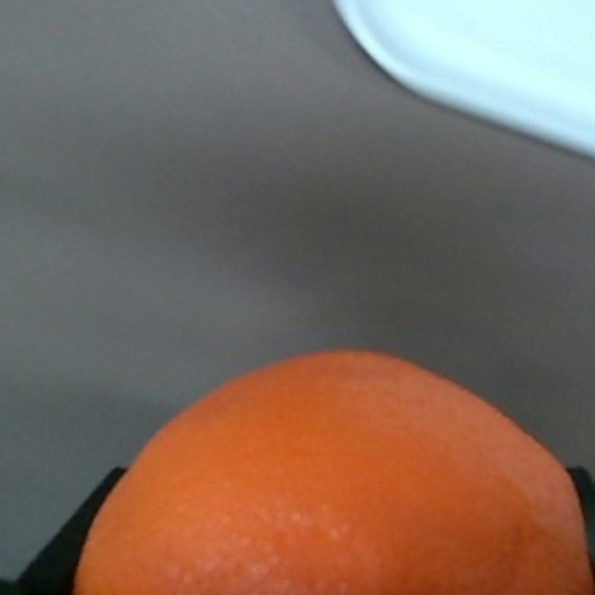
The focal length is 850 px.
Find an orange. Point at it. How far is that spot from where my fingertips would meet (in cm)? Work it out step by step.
Where the fingertips would meet: at (349, 498), depth ≈ 16.4 cm
Orange: at (340, 523), depth ≈ 10.5 cm
Forward = object depth − fingertip depth = 10.5 − 16.4 = -5.9 cm
Right of the fingertips ≈ 0.3 cm
Down from the fingertips ≈ -1.9 cm
Straight-line distance = √(forward² + right² + down²) = √((-5.9)² + 0.3² + (-1.9)²) = 6.2 cm
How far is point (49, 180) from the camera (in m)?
0.208
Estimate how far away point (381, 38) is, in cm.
19.7
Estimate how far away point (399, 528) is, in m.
0.106
